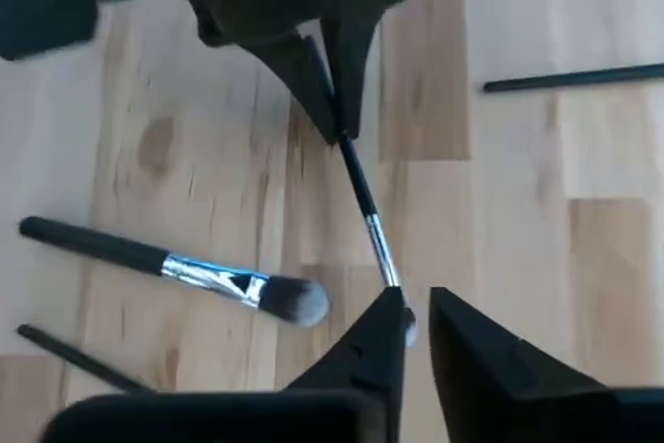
- Which would be closer to the fingertips, the brush at pixel (287, 296) or the silver ferrule at pixel (210, 276)?
- The brush sits closer.
